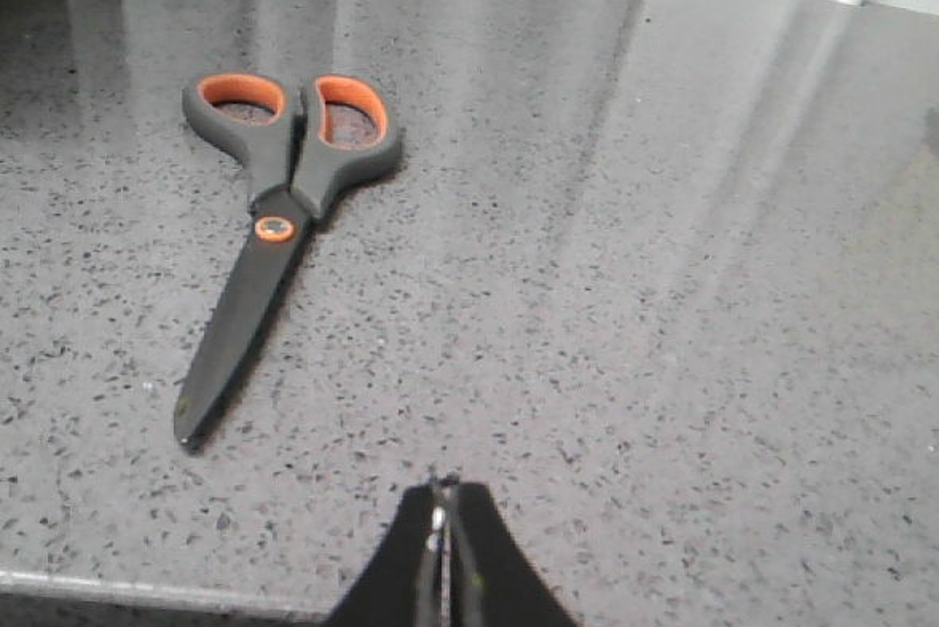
the scissors at x=298, y=168 distance (gripper tips) ... 0.17 m.
